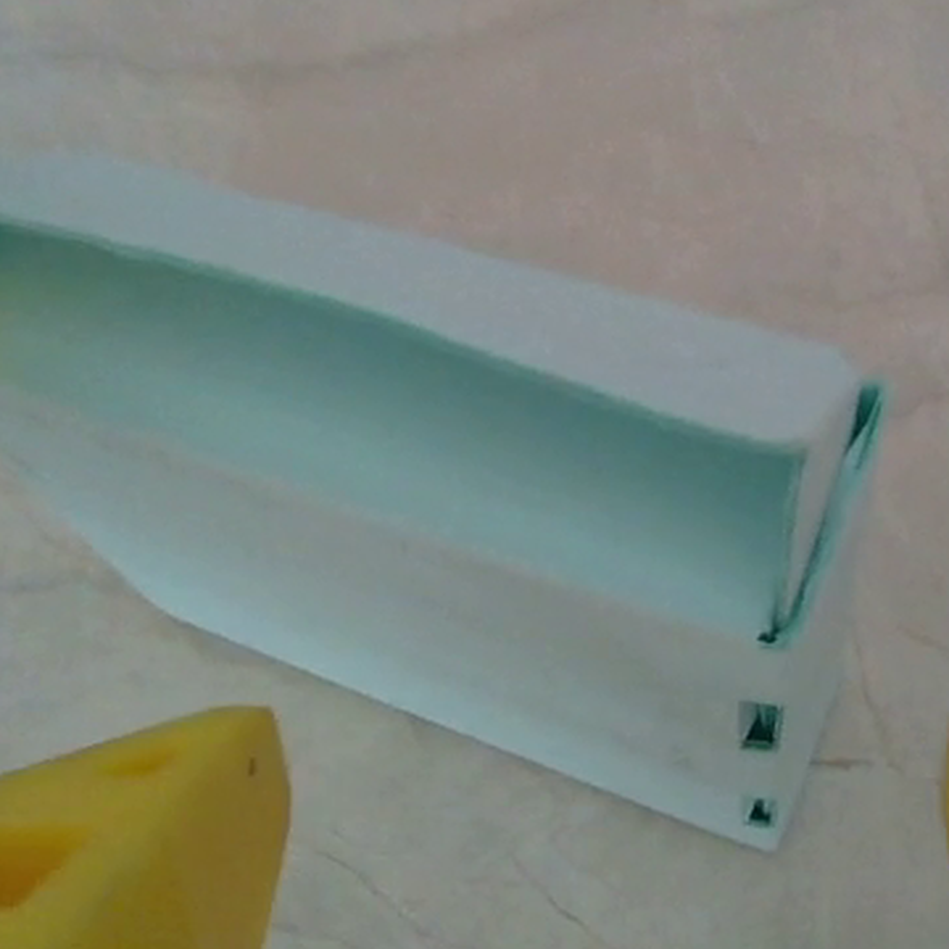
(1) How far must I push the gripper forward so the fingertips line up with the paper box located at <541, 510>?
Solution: Something like 0.04 m.
